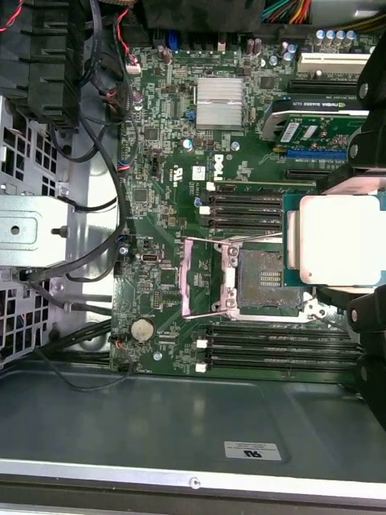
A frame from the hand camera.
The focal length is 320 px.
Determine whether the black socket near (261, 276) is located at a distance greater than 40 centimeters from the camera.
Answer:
No.
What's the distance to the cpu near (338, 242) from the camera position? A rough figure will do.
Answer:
15 centimeters from the camera.
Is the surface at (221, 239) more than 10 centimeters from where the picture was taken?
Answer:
Yes.
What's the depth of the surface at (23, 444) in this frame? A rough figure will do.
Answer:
Somewhere near 16 centimeters.
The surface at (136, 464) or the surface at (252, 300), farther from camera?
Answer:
The surface at (252, 300).
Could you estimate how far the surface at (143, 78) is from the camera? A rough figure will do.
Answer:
Roughly 30 centimeters.
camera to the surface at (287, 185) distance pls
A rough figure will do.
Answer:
Approximately 29 centimeters.
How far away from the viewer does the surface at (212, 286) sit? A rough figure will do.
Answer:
Maybe 29 centimeters.
